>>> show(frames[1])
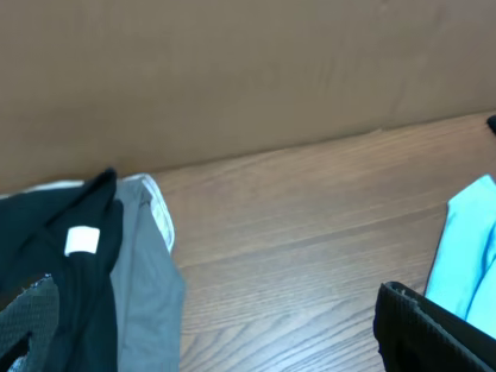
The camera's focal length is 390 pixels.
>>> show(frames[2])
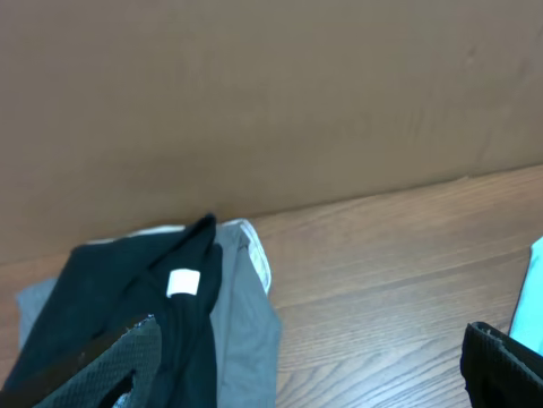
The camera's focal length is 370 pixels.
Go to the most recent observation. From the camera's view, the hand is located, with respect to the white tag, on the right.
